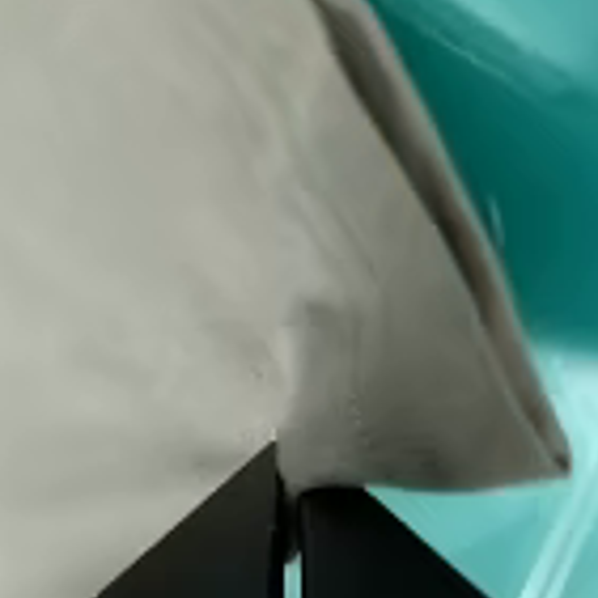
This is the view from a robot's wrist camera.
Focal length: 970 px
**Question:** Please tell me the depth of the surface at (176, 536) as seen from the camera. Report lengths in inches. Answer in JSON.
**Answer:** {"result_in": 4.9}

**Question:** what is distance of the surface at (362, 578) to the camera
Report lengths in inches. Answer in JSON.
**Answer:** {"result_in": 4.4}

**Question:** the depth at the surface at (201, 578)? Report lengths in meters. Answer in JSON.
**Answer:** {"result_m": 0.112}

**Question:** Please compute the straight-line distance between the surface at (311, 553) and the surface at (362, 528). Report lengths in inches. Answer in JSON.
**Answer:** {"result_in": 0.3}

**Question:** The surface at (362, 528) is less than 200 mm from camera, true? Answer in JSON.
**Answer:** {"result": true}

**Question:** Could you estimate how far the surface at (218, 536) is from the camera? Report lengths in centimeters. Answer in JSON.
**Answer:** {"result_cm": 12.3}

